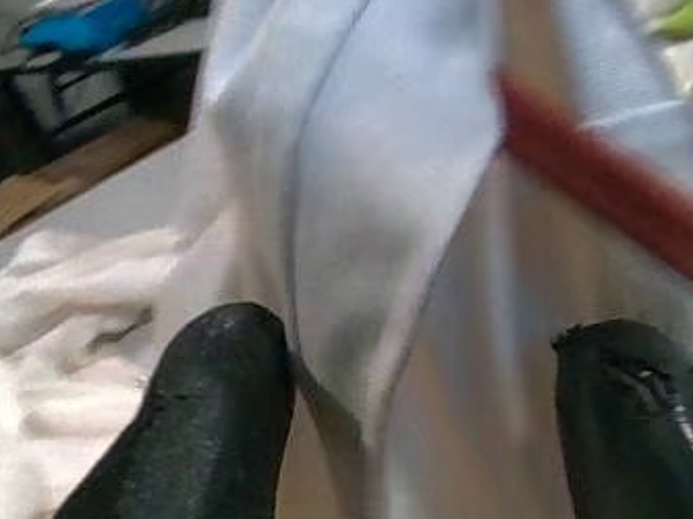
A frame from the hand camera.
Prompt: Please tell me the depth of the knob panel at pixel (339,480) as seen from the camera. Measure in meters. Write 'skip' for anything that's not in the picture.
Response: skip

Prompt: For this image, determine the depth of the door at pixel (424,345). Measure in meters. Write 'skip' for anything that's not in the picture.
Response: skip

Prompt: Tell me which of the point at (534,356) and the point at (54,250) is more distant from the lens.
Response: The point at (54,250).

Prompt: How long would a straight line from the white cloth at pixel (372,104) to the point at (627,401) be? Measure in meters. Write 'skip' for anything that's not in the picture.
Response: 0.038 m.

